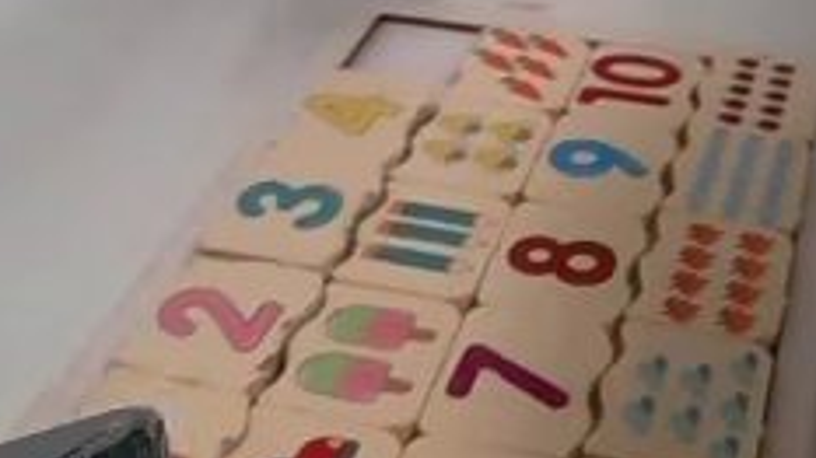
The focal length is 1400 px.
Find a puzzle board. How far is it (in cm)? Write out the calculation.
Location: (481, 340)
Endpoints: (121, 310), (813, 420)
Span in the image = sqrt((813 - 121)^2 + (420 - 310)^2) = 701 px
Real span: about 12.7 cm
Distance from the camera = focal length * real span / span in the image = 1400 * 12.7 / 701 = 25.4 cm
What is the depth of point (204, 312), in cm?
25.8
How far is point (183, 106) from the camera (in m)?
0.322
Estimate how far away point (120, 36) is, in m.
0.349
